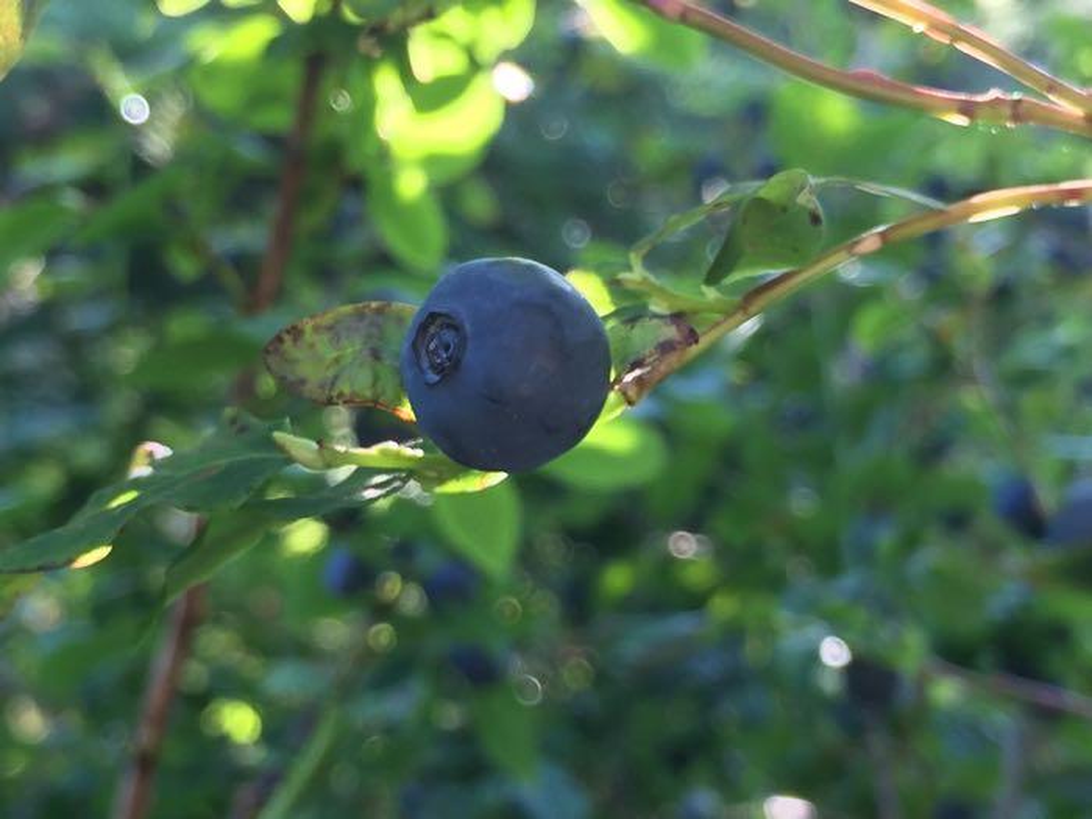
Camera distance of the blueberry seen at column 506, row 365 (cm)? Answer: 9.1 centimeters.
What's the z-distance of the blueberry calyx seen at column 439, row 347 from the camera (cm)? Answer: 9.3 centimeters.
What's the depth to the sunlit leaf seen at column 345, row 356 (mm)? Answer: 96 millimeters.
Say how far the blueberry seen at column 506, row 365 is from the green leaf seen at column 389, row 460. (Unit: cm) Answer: 0.7 centimeters.
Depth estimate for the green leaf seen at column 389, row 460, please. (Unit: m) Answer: 0.094 meters.
